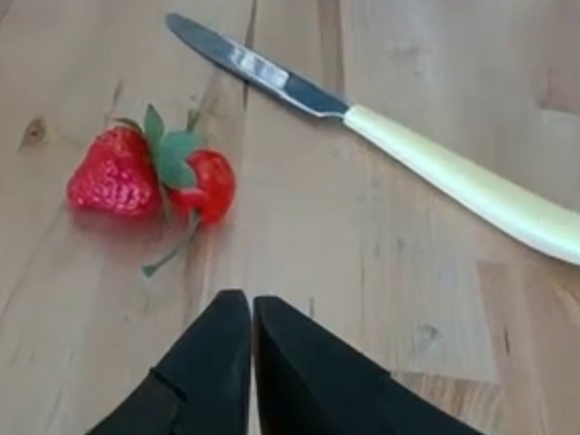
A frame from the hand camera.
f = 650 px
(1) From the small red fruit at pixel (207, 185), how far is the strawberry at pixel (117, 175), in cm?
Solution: 3.1 cm
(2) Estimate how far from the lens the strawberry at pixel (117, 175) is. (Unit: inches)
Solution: 8.4 in
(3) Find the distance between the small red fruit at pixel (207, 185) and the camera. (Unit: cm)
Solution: 22.3 cm
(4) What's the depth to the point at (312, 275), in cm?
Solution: 22.8 cm
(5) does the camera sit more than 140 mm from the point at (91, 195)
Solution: yep
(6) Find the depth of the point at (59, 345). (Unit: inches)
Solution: 7.6 in
